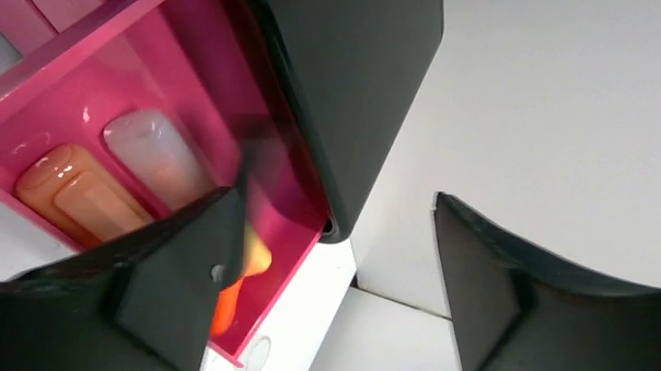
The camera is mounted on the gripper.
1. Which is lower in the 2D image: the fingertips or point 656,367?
point 656,367
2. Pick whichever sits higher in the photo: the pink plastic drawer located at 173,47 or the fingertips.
the pink plastic drawer located at 173,47
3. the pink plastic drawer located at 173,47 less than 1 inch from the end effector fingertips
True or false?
false
